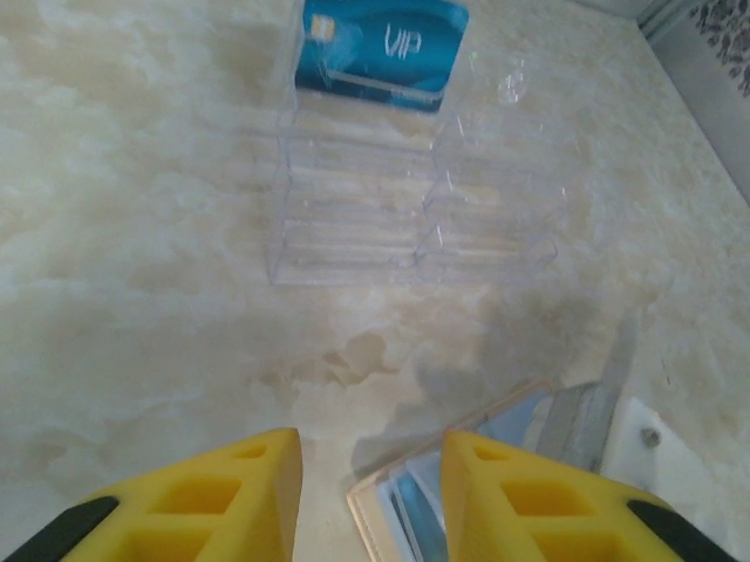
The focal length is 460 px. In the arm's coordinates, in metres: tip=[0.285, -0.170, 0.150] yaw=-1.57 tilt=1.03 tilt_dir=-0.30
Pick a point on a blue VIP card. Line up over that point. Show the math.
Blue VIP card: pixel (383, 52)
Spot straight below the gripper: (229, 496)
Error right in the image ≈ 0.026 m
Error up in the image ≈ 0.201 m
Image right, in the arm's axes = (cos(yaw), sin(yaw)) = (cos(-1.57), sin(-1.57)) = (0.001, -1.000)
Image up, in the arm's axes = (-sin(yaw), cos(yaw)) = (1.000, 0.001)
Move = error right * image right + error up * image up = 0.026 * (0.001, -1.000) + 0.201 * (1.000, 0.001) = (0.201, -0.026) m
New position = tip + move = (0.285, -0.170) + (0.201, -0.026) = (0.486, -0.196) m
Length of the move = sqrt(0.201^2 + (-0.026)^2) = 0.203 m
Lined up before moving (within 0.02 m)? 0.203 >= 0.02, so no
